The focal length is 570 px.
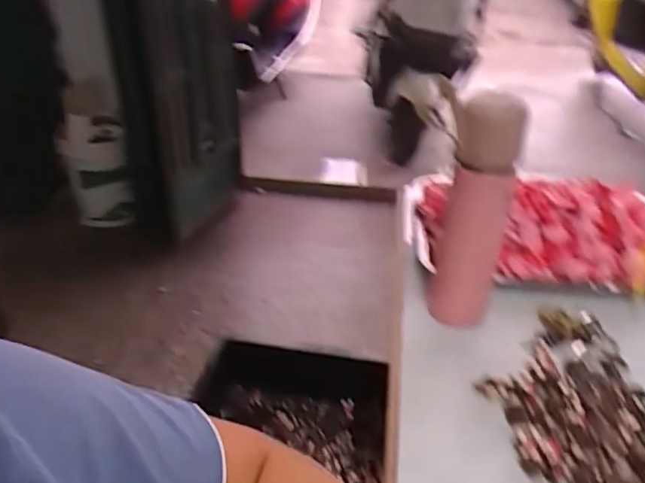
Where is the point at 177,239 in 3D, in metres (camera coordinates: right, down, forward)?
(-0.554, -0.007, 2.192)

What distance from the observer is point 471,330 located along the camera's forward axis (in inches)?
25.18

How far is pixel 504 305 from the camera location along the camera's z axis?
27.68 inches

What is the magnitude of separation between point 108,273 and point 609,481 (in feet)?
5.705

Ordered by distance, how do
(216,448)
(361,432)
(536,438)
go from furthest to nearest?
1. (361,432)
2. (536,438)
3. (216,448)

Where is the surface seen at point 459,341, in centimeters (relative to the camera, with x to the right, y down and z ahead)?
(15.0, 10.9, 62.7)

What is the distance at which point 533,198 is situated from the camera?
0.760 meters

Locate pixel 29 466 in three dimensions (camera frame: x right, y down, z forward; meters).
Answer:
(-0.128, 0.099, 0.252)

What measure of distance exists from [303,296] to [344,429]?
43.04 inches

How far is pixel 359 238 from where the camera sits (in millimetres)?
2125

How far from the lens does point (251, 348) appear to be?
2.941 ft

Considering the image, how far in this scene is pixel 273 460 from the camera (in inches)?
15.85

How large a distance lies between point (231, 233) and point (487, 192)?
154.8 cm

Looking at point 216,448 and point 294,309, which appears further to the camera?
point 294,309

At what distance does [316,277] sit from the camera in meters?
2.001

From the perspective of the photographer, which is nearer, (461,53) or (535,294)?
(535,294)

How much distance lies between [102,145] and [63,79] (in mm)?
304

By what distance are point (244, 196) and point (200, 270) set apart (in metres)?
0.443

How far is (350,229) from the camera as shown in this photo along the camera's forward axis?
216.1 centimetres

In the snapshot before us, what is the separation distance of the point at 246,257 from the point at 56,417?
1.727 metres

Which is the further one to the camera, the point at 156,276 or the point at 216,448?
the point at 156,276

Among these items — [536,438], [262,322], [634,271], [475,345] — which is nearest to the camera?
[536,438]

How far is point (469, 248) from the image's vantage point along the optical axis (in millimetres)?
659
